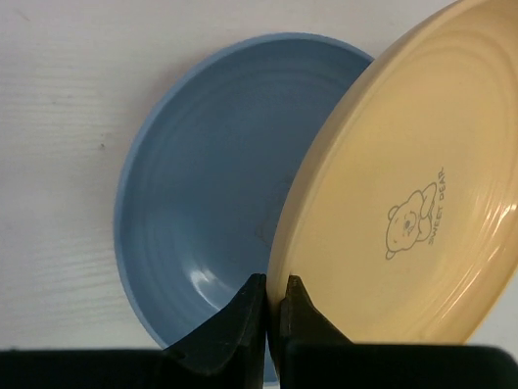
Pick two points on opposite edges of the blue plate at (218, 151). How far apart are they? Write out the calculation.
Physical size ~ 15.7 cm
Edges: (142, 321), (286, 33)
Apparent size = sqrt((286 - 142)**2 + (321 - 33)**2) = 322 px
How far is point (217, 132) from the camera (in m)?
0.20
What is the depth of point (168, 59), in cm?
20.2
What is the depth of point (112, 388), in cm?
3.2
